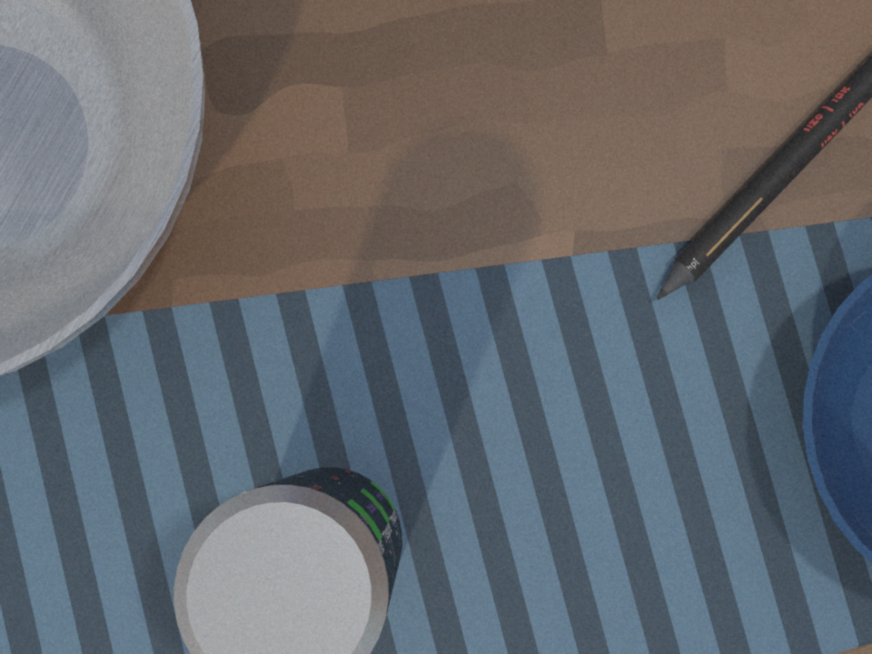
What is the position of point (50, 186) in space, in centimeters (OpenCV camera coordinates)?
(-14.3, -5.2, 40.6)

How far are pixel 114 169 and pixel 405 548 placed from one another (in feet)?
0.577

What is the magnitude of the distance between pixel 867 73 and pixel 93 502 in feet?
1.071

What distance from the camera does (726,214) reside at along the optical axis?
15.75 inches

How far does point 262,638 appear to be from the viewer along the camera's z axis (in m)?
0.265

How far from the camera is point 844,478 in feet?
1.278

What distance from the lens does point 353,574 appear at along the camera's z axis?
26.6 centimetres

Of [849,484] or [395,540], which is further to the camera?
[849,484]

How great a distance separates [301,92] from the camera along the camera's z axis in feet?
1.358

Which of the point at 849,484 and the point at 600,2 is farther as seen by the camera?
the point at 600,2

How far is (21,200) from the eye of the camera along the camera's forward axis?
1.331 feet

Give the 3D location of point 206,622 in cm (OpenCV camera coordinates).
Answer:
(-5.6, 7.2, 26.5)

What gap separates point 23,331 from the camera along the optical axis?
37.5 cm

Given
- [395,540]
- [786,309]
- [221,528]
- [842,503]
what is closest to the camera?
[221,528]

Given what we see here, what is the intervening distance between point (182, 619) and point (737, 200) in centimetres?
24.8

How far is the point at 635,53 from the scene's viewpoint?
416mm

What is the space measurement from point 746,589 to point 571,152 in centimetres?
17.4

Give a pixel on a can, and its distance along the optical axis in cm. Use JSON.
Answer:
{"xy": [292, 569], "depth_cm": 26.6}
